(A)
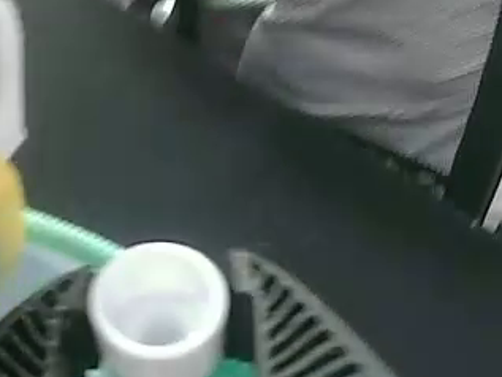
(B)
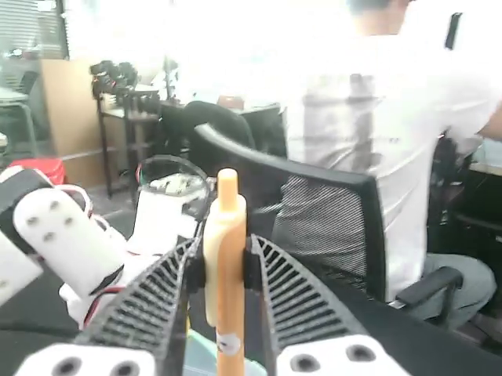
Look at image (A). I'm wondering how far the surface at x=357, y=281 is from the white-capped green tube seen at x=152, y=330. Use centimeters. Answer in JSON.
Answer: {"answer_cm": 28.5}
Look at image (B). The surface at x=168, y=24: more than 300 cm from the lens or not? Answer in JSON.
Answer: {"answer": false}
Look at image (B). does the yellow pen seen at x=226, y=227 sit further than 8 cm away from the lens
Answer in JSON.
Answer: {"answer": true}
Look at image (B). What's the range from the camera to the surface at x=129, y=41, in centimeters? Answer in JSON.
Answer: {"answer_cm": 257.6}
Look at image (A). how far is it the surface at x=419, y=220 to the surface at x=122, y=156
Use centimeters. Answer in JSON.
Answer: {"answer_cm": 18.4}
